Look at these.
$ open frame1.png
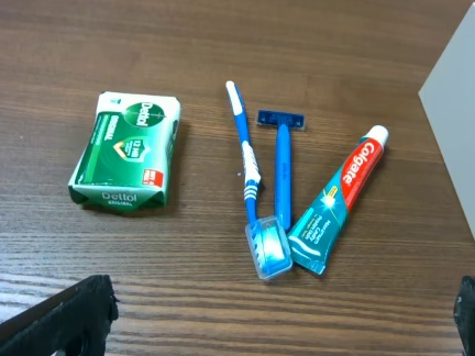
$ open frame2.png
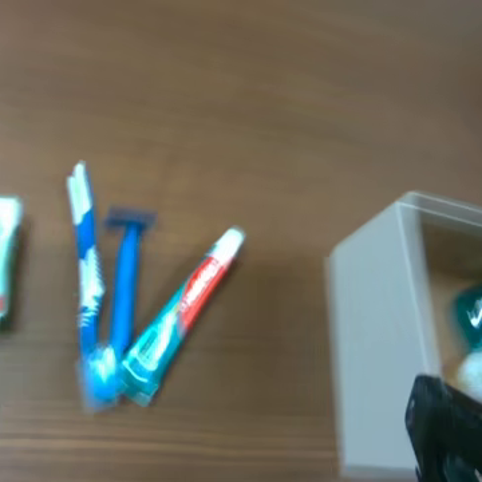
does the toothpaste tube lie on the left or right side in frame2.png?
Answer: Left.
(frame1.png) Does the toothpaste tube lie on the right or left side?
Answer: Right.
